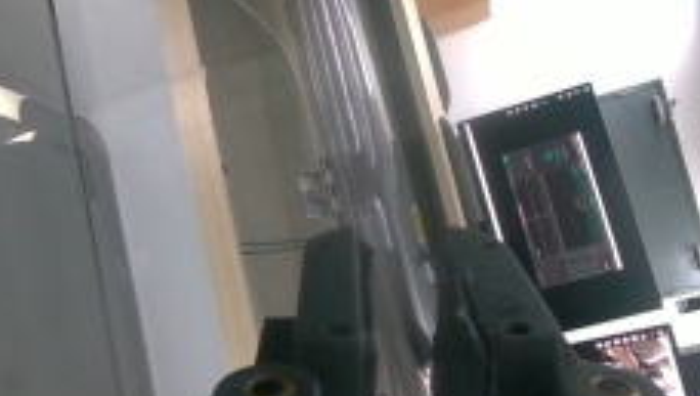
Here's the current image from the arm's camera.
1. Let me know the depth of the spot at pixel column 670, row 124. (Unit: m) Return JSON.
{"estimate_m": 3.879}
2. What's nearer the camera in this picture, the spot at pixel column 75, row 268 or the spot at pixel column 339, row 379? Return JSON.
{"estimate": "spot at pixel column 339, row 379"}
3. From where this photo was taken, how far away is the spot at pixel column 357, row 323 (m)? Return JSON.
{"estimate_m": 0.080}
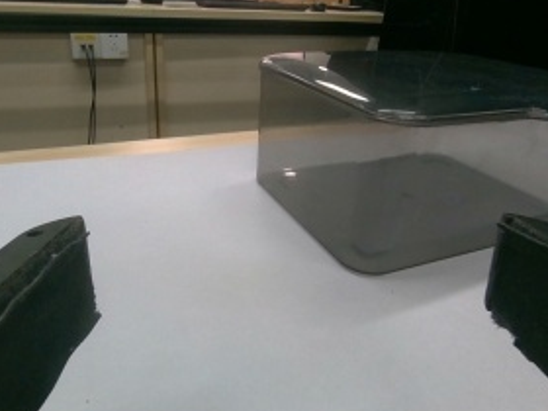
4. Let me know the depth of the box @ column 437, row 147. (Unit: m) Return JSON.
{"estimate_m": 0.225}
5. What's nearer the camera in this picture, the spot at pixel column 292, row 181 or the spot at pixel column 151, row 337? Return JSON.
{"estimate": "spot at pixel column 151, row 337"}
6. From where this photo was taken, how far away is the spot at pixel column 443, row 294 (m)? Return JSON.
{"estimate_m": 0.249}
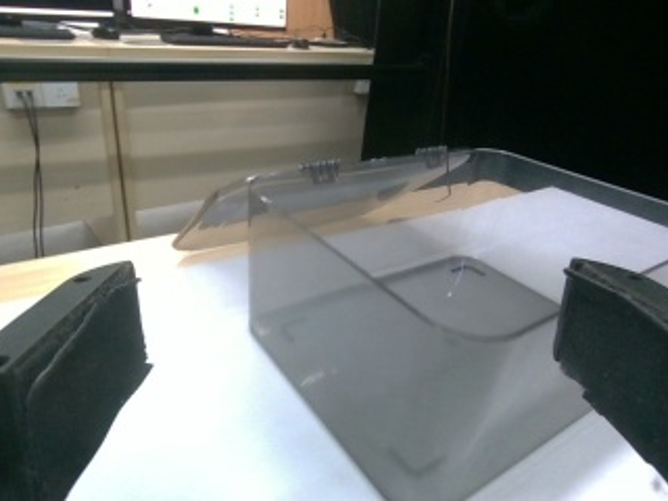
7. Let me know the depth of the lid @ column 309, row 193. (Unit: m) Return JSON.
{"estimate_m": 0.289}
8. What's nearer the camera in this picture, the spot at pixel column 539, row 201 or the spot at pixel column 157, row 374? Return JSON.
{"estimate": "spot at pixel column 157, row 374"}
9. From where this photo was taken, how far away is the spot at pixel column 635, row 195 (m)? Return JSON.
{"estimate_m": 0.296}
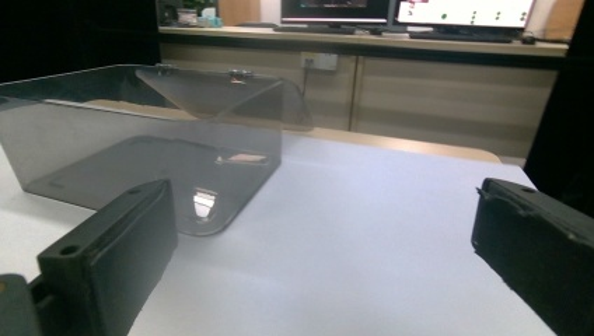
10. Let me know the depth of the box @ column 140, row 132. (Unit: m) Return JSON.
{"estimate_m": 0.218}
11. What's nearer the camera in this picture, the spot at pixel column 173, row 275 or the spot at pixel column 514, row 86? Return JSON.
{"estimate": "spot at pixel column 173, row 275"}
12. From where this photo was taken, how far away is the spot at pixel column 240, row 310 (m)? Return JSON.
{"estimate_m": 0.189}
